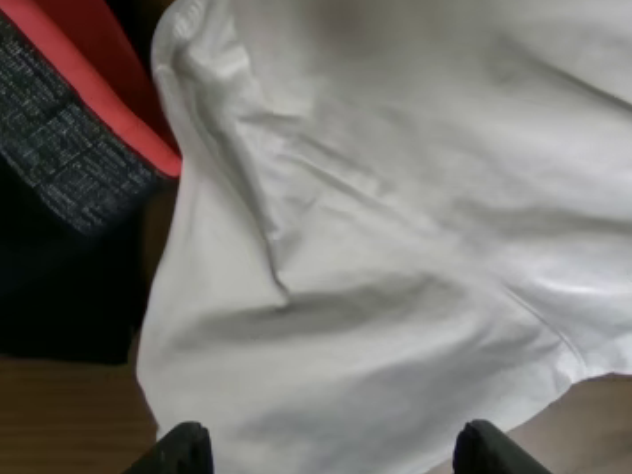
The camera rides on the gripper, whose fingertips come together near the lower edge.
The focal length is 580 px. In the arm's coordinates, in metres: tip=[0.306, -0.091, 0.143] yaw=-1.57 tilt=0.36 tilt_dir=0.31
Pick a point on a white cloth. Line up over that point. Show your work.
White cloth: pixel (537, 130)
Where the gripper would land: (374, 289)
Offset right in the image ≈ 0.062 m
Offset up in the image ≈ 0.065 m
Image right, in the arm's axes = (cos(yaw), sin(yaw)) = (cos(-1.57), sin(-1.57)) = (0.001, -1.000)
Image up, in the arm's axes = (-sin(yaw), cos(yaw)) = (1.000, 0.001)
Move = offset right × image right + offset up × image up = 0.062 × (0.001, -1.000) + 0.065 × (1.000, 0.001) = (0.065, -0.062) m
Goal = tip + move = (0.306, -0.091) + (0.065, -0.062) = (0.371, -0.153) m
Distance to move = √(0.065² + (-0.062)²) = 0.090 m
Lined up already (within 0.02 m)? 0.090 ≥ 0.02, so no
